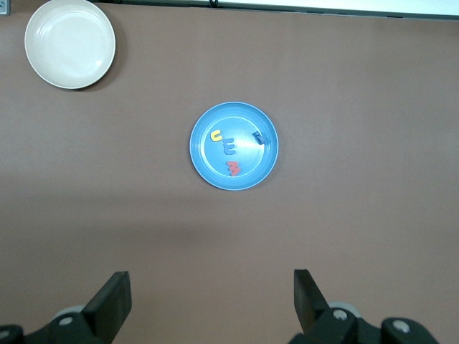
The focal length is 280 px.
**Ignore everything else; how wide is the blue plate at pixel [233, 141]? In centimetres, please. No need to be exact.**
20 centimetres.

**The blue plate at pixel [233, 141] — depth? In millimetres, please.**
636 millimetres.

